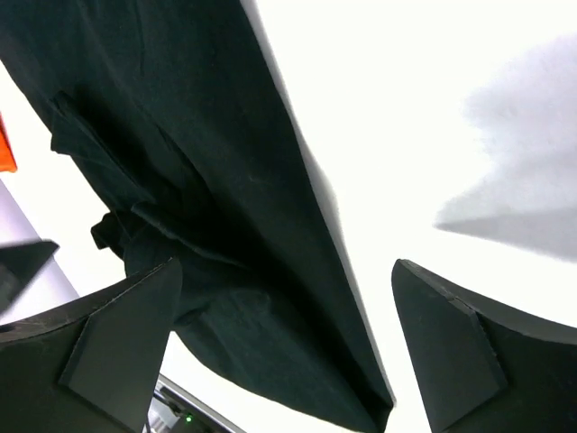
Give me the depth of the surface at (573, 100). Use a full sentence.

Measured from the camera, the surface at (573, 100) is 4.0 in away.

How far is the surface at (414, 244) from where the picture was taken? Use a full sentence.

The camera is separated from the surface at (414, 244) by 6.4 in.

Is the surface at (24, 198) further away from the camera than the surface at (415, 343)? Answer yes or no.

yes

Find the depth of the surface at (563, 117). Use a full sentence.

In camera coordinates, the surface at (563, 117) has a depth of 4.1 in.

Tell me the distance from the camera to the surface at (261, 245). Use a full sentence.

The surface at (261, 245) lies at roughly 8.3 in from the camera.

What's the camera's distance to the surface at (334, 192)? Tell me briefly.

The scene depth at the surface at (334, 192) is 6.8 in.

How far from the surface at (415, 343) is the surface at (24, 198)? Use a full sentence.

The estimated distance from the surface at (415, 343) to the surface at (24, 198) is 23.9 in.

